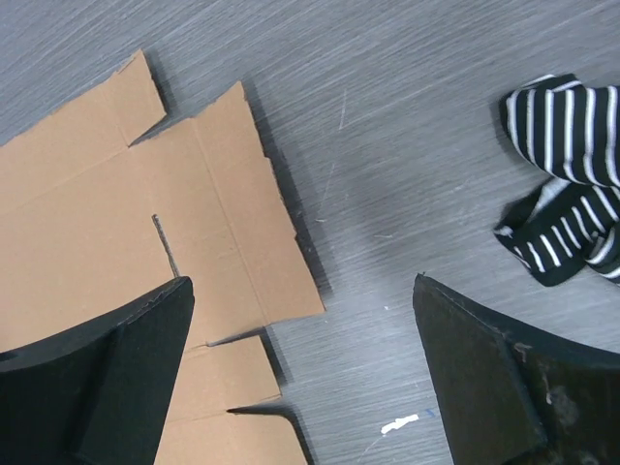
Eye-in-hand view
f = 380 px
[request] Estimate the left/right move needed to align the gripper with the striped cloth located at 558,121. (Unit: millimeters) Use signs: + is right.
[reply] +144
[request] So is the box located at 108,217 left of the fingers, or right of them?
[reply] left
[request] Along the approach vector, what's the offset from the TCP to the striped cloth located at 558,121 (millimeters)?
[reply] 103
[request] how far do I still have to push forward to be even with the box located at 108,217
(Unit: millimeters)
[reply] 146
